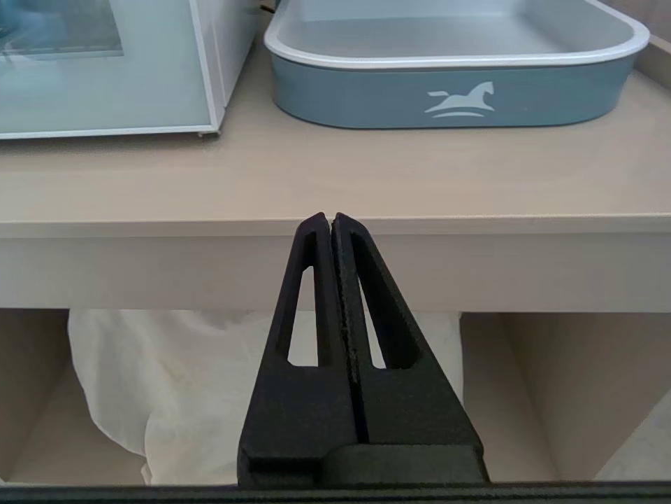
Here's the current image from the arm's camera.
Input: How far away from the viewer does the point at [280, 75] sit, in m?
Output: 0.409m
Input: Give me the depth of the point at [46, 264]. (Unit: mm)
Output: 329mm
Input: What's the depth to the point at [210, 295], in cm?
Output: 35.8cm
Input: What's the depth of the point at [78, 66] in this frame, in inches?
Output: 13.1in
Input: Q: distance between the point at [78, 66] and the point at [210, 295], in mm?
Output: 205mm
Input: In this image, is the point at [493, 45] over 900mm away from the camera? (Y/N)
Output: N
